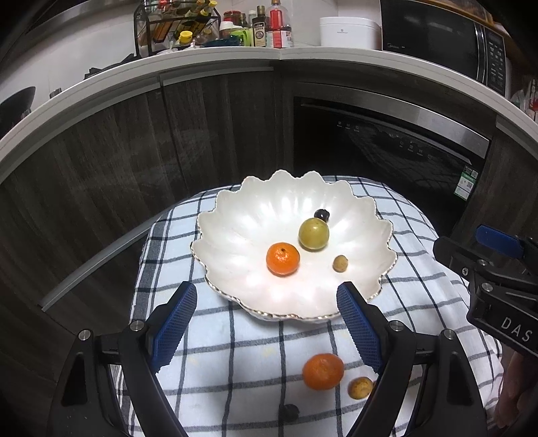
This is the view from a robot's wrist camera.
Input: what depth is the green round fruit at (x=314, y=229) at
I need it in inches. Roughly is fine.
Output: Roughly 12 inches.
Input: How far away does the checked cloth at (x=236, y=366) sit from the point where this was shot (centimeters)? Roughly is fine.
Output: 20 centimeters from the camera.
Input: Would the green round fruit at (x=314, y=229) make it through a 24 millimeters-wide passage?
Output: no
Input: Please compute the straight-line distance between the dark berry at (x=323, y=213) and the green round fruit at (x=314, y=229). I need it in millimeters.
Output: About 66 millimeters apart.
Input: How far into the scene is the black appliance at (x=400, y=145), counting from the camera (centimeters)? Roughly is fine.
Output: It's 42 centimeters away.
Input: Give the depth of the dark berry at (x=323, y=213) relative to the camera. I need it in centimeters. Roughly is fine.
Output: The dark berry at (x=323, y=213) sits about 35 centimeters away.
